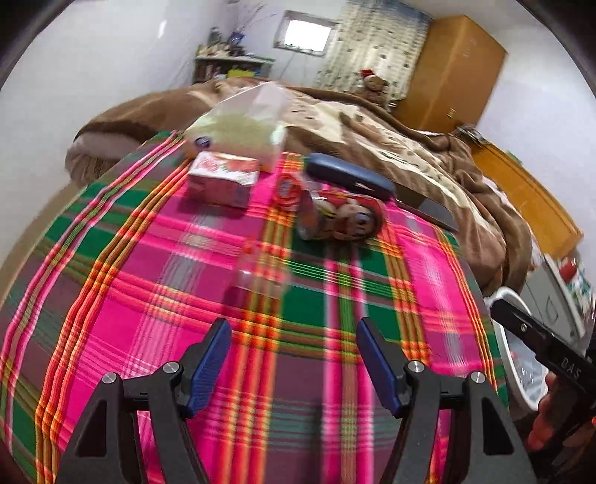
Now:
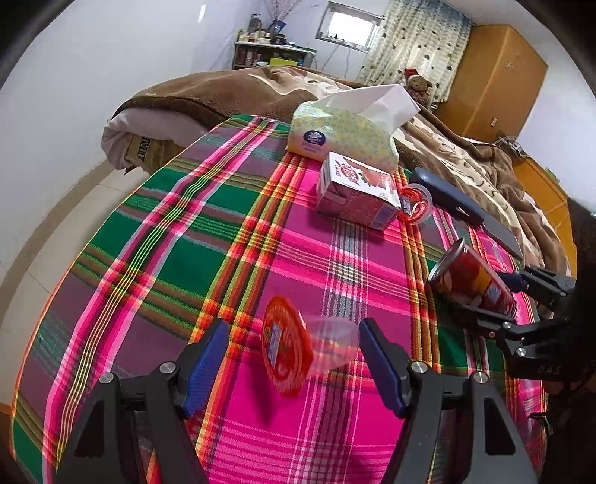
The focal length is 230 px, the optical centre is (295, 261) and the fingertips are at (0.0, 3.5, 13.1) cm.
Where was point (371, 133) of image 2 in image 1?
[251, 129]
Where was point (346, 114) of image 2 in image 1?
[230, 117]
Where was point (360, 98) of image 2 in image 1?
[242, 102]
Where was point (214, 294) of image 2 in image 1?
[101, 257]
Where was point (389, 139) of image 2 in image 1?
[272, 131]
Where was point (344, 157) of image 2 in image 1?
[216, 153]
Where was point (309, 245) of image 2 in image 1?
[172, 224]
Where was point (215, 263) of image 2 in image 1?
[108, 240]
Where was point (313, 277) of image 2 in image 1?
[167, 245]
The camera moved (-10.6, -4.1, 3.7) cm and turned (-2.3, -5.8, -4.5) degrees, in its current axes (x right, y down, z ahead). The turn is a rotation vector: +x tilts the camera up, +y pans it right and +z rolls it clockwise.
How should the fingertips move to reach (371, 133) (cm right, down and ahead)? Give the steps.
In image 1: (251, 129)
Lens distortion: too large to triangulate
Depth by eye ≈ 23.1 cm
Right of the camera ≈ 9.0 cm
Down from the camera ≈ -15.3 cm
From the fingertips = (right, down, depth) − fingertips = (9.0, -15.3, 23.1) − (0.0, 3.5, 13.1) = (9.0, -18.8, 10.0) cm
If I closed now, would that point be between the fingertips? no
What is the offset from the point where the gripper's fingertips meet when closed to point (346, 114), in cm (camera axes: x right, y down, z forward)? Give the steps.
In image 1: (230, 117)
Lens distortion: too large to triangulate
Depth by eye ≈ 22.7 cm
Right of the camera ≈ 6.0 cm
Down from the camera ≈ -17.6 cm
From the fingertips = (right, down, depth) − fingertips = (6.0, -17.6, 22.7) − (0.0, 3.5, 13.1) = (6.0, -21.1, 9.6) cm
If I closed now, would that point be between the fingertips? no
